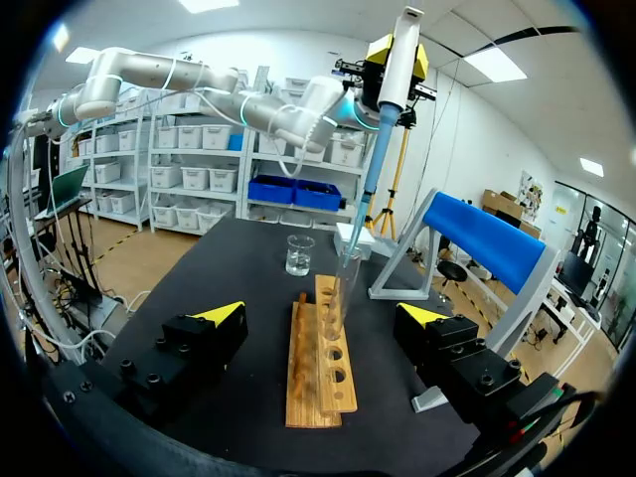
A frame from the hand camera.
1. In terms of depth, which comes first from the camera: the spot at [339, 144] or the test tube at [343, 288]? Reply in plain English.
The test tube at [343, 288] is closer.
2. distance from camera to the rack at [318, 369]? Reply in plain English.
Its depth is about 20 cm.
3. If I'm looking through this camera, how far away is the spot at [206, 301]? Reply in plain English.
The depth is 34 cm.
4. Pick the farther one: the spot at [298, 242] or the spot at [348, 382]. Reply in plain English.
My answer is the spot at [298, 242].
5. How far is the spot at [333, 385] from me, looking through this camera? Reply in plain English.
17 cm from the camera.
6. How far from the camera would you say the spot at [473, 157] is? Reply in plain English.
Roughly 236 cm from the viewpoint.
